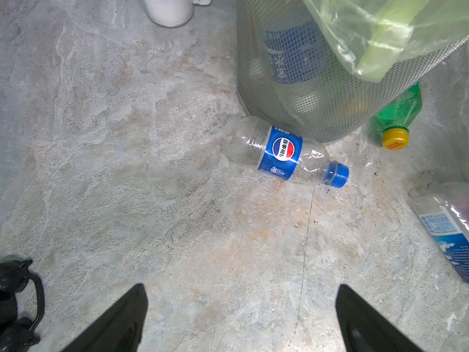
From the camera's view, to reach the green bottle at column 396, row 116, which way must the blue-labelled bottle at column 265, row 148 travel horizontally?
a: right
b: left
a
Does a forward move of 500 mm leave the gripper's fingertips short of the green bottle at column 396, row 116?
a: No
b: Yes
a
